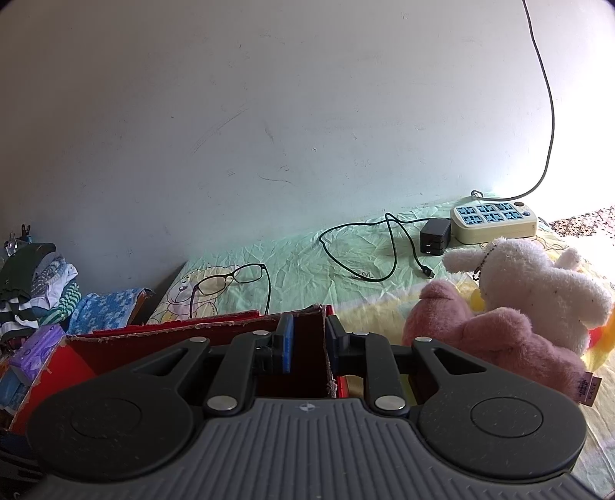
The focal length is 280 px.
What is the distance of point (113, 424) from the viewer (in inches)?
1.59

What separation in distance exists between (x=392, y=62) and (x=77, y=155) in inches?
30.19

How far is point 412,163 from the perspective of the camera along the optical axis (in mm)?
568

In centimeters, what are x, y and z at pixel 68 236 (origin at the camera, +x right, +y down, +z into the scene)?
(-70.9, -3.7, 62.1)

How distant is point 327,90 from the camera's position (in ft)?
1.634

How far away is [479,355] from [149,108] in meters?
0.677

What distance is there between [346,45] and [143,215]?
586 mm

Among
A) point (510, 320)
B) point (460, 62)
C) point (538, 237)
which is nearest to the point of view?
point (510, 320)

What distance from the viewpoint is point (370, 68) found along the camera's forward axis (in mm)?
474

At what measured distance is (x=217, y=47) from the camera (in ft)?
1.456

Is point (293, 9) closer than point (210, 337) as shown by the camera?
No

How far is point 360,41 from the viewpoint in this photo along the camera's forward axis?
44.7 cm

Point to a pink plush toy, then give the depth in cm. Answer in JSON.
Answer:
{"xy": [492, 339], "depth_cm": 15.0}

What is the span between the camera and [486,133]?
0.529m

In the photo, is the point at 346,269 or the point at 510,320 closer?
the point at 510,320

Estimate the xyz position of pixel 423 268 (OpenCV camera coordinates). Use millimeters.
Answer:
(173, 30, 411)

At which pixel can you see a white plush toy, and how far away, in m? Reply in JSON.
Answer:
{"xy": [538, 285], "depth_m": 0.165}

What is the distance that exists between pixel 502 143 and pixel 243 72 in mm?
601

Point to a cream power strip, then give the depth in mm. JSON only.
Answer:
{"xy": [494, 223], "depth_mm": 418}

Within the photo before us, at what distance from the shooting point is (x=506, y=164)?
1.836 ft
